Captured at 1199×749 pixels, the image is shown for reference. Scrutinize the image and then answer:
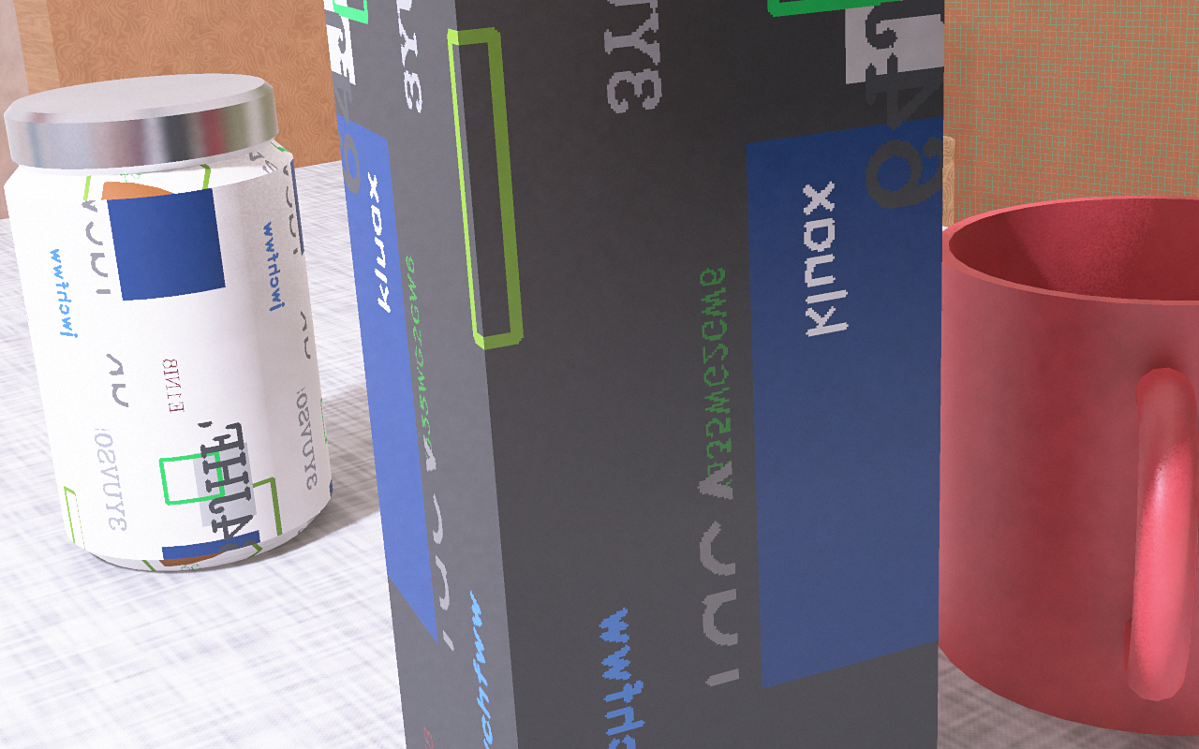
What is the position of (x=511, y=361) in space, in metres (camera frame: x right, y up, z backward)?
(-0.012, 0.002, -0.215)

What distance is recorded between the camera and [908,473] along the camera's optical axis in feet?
0.81

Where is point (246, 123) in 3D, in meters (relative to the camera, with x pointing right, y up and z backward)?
(-0.087, 0.062, -0.396)

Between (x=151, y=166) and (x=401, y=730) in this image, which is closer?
(x=401, y=730)

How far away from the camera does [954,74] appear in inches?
126.98

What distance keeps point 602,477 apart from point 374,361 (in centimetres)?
6.4

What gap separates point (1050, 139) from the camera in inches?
123.35

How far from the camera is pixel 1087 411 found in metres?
0.30

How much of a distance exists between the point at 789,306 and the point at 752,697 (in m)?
0.06

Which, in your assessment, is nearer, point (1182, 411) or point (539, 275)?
point (539, 275)

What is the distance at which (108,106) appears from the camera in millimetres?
388

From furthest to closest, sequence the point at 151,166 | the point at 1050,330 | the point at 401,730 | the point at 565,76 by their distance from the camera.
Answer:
1. the point at 151,166
2. the point at 401,730
3. the point at 1050,330
4. the point at 565,76

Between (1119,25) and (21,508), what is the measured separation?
2845mm

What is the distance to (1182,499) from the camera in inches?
10.52

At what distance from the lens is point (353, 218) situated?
10.56 inches

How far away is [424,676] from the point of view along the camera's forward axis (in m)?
0.28
